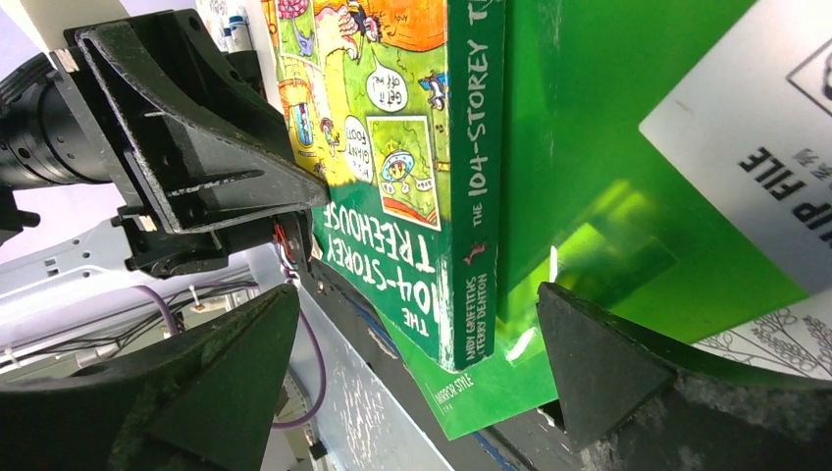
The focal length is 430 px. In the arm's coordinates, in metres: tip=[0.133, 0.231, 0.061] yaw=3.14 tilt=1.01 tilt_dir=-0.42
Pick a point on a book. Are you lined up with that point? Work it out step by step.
Book: at (390, 63)
Going straight down, the gripper lands at: (445, 280)
Error right in the picture ≈ -0.030 m
Error up in the picture ≈ 0.071 m
Picture right, in the arm's axes = (cos(yaw), sin(yaw)) = (cos(3.14), sin(3.14)) = (-1.000, 0.002)
Picture up, in the arm's axes = (-sin(yaw), cos(yaw)) = (-0.002, -1.000)
Move = error right × picture right + error up × picture up = -0.030 × (-1.000, 0.002) + 0.071 × (-0.002, -1.000) = (0.030, -0.071) m
Goal = tip + move = (0.133, 0.231) + (0.030, -0.071) = (0.163, 0.160) m
Distance to move = √(0.030² + (-0.071)²) = 0.077 m
Lined up (within 0.02 m)? 0.077 ≥ 0.02, so no
